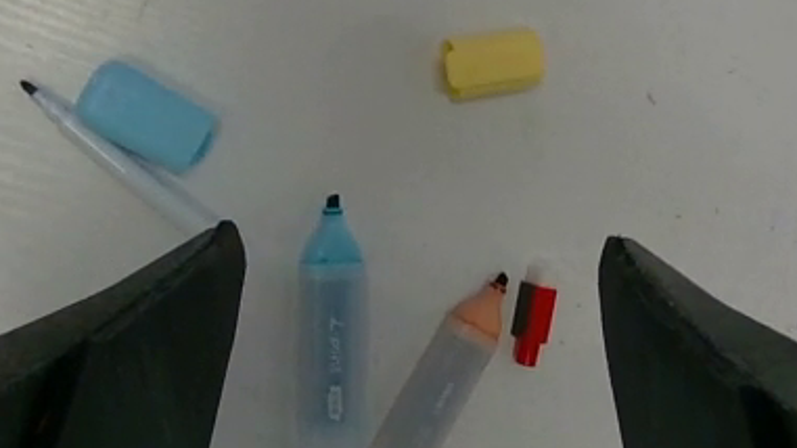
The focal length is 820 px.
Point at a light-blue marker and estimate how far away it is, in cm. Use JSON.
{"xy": [333, 283], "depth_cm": 31.0}
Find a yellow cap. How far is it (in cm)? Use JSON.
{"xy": [482, 63], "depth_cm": 31.6}
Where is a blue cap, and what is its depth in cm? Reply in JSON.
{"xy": [124, 105], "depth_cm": 26.4}
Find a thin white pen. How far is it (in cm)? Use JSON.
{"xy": [147, 185], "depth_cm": 28.4}
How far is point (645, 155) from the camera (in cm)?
36.8
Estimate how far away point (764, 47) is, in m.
0.393
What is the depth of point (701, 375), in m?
0.088
